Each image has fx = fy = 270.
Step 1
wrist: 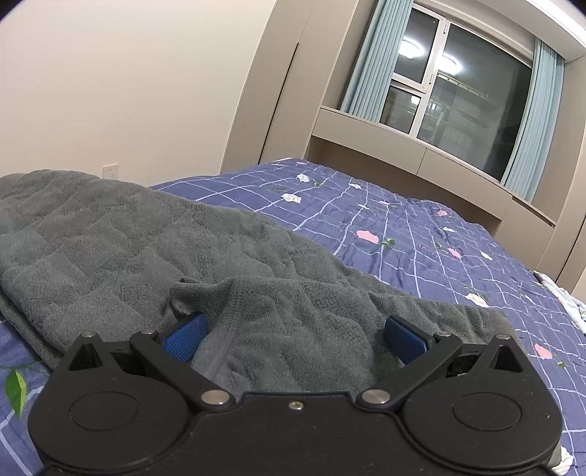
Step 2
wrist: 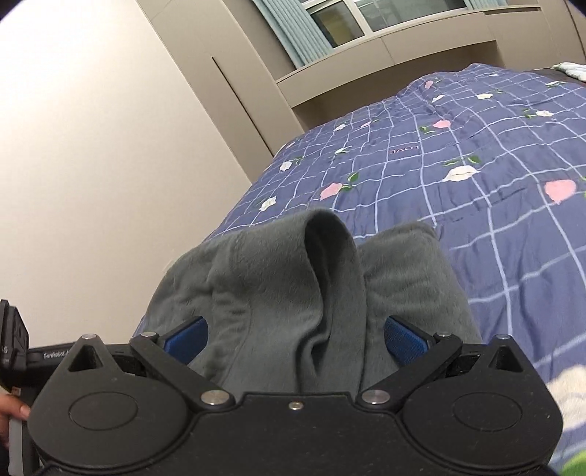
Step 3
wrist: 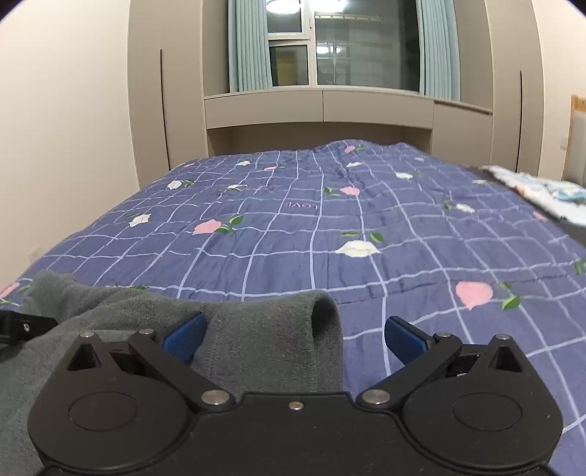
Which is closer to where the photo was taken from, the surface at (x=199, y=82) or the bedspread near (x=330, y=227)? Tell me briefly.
The bedspread near (x=330, y=227) sits closer.
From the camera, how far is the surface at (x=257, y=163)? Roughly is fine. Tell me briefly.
Roughly 860 millimetres.
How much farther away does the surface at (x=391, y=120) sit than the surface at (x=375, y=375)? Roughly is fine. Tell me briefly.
About 1231 millimetres further away.
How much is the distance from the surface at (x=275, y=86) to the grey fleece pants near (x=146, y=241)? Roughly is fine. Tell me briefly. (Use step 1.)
Estimated: 1705 millimetres.
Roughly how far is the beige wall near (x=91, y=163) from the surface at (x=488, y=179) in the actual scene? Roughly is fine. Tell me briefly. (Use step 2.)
That's roughly 1418 millimetres.
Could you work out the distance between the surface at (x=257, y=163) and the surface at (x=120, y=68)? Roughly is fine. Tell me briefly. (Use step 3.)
Straight line: 1357 millimetres.
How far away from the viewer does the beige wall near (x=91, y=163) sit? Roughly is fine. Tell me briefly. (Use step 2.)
I'd say 954 millimetres.
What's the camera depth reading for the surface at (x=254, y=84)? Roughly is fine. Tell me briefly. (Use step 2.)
It's 1471 millimetres away.
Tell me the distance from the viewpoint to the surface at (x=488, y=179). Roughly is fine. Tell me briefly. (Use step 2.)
Around 258 millimetres.
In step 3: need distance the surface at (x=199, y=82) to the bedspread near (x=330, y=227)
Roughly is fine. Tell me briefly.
Roughly 1476 millimetres.
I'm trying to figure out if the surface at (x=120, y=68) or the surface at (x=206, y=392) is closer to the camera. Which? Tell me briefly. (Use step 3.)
The surface at (x=206, y=392) is closer.
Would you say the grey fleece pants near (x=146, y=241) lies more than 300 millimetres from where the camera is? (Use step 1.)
no
